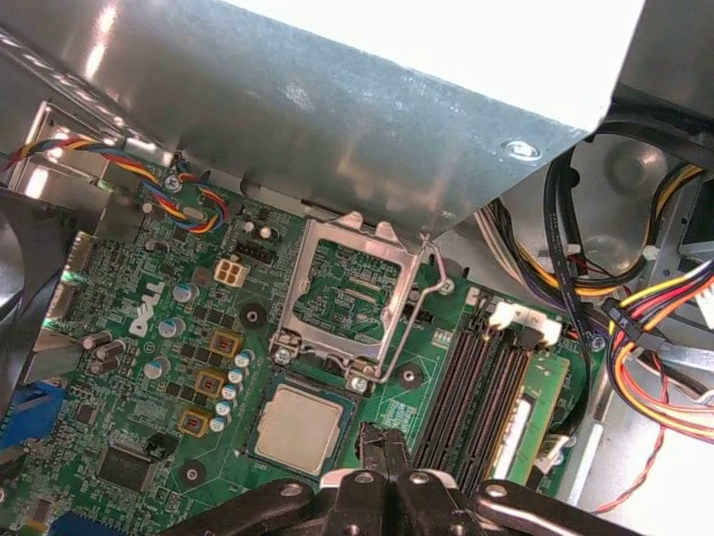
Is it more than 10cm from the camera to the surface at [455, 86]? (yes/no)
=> No
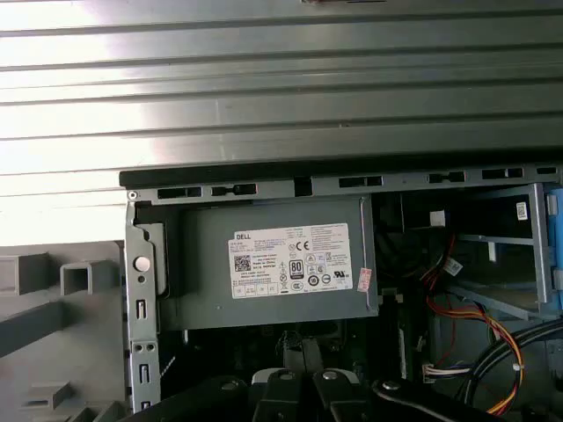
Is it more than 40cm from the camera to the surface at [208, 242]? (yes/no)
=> No
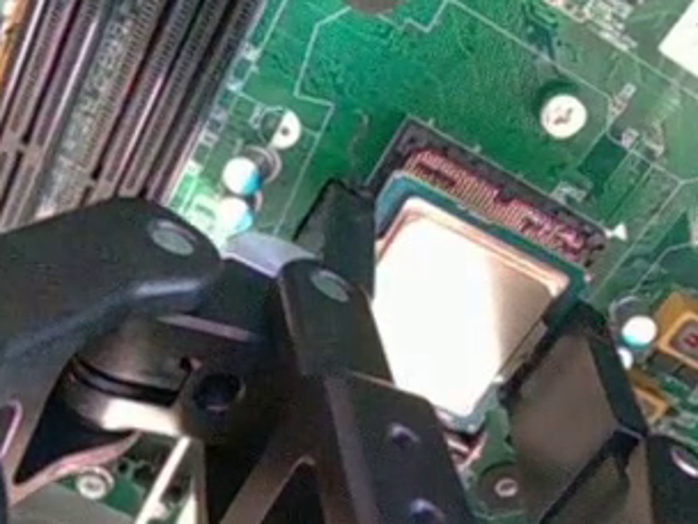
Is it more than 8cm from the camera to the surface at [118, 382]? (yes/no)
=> Yes
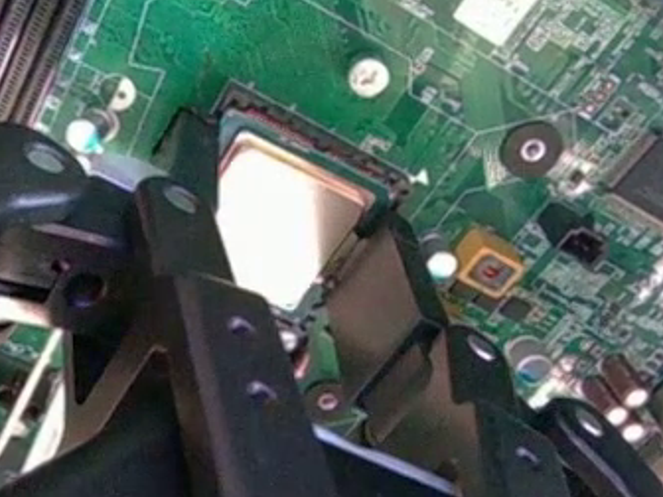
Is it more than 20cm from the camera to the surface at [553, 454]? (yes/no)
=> No
